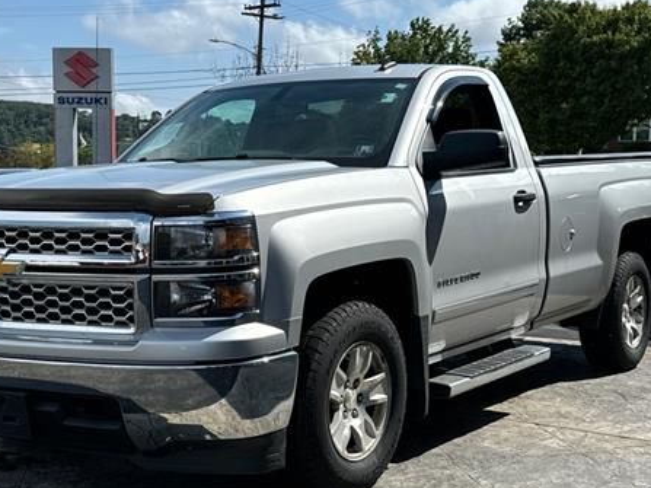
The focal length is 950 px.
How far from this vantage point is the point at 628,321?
7.02 m

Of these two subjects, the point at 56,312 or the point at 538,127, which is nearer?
the point at 56,312

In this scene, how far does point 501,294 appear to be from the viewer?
537cm

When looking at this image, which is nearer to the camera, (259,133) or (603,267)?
(259,133)

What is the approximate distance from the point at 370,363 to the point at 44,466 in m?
1.87

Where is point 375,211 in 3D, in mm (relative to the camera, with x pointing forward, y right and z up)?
(4332, 224, 145)

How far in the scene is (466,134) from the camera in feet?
15.8

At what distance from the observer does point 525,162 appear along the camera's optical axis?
576 cm

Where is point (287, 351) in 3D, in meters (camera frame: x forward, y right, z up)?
(3.77, -0.15, -0.43)

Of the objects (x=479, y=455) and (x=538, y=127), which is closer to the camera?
(x=479, y=455)

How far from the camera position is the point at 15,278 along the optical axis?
383 cm

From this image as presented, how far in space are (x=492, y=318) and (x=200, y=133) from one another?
6.53 feet

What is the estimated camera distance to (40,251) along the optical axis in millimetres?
3796

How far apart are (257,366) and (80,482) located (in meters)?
1.59

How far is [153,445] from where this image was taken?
3688mm

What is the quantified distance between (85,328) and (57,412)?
36cm

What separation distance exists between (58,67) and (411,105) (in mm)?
11306

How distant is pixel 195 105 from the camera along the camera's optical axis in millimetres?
5978

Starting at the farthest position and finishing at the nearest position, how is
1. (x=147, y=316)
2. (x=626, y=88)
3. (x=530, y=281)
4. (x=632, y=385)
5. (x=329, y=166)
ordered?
(x=626, y=88)
(x=632, y=385)
(x=530, y=281)
(x=329, y=166)
(x=147, y=316)

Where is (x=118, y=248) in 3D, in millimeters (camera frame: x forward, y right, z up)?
(3650, -795, -17)

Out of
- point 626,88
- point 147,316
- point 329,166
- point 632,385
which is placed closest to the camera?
point 147,316

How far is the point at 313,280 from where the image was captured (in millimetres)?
3948

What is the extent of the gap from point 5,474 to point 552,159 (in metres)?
3.78
